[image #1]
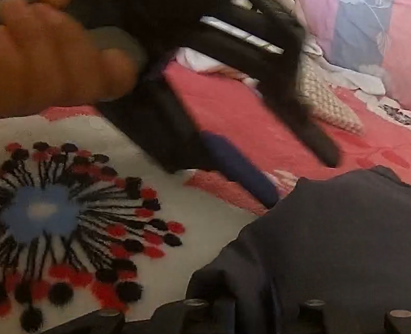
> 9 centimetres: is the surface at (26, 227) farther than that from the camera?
Yes.
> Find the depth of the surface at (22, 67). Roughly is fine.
About 15 centimetres.
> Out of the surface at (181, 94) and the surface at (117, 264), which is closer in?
The surface at (117, 264).
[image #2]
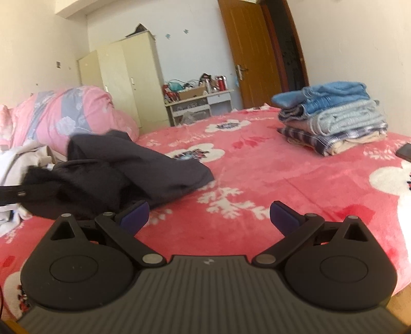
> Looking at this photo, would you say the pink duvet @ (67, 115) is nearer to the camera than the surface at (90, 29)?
Yes.
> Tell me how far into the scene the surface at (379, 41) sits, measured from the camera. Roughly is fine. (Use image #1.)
About 87 centimetres.
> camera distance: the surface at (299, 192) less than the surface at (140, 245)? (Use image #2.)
No.
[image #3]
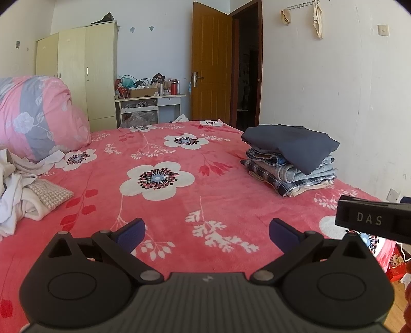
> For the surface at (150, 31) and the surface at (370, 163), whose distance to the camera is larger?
The surface at (150, 31).
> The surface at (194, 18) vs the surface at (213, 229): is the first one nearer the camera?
No.
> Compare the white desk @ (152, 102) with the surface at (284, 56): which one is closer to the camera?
The surface at (284, 56).
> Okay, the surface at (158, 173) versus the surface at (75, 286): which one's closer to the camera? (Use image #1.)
The surface at (75, 286).
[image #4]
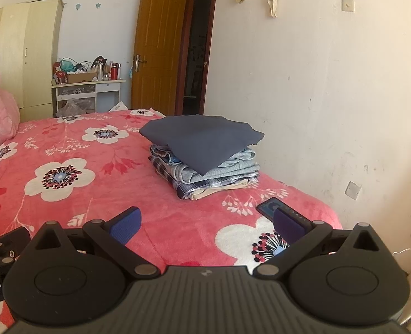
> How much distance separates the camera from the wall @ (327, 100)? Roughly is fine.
About 105 centimetres.
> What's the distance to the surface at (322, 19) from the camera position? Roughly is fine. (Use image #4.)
About 89 centimetres.
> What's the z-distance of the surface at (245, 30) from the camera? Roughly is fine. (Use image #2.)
About 209 centimetres.
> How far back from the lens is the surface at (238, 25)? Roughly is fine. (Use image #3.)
About 228 centimetres.
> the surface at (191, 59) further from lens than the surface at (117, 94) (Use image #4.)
Yes.
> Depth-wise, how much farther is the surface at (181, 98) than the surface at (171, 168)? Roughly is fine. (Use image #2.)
About 191 centimetres.
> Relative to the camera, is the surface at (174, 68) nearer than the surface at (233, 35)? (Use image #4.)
No.
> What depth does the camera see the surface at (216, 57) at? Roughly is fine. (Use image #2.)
About 242 centimetres.
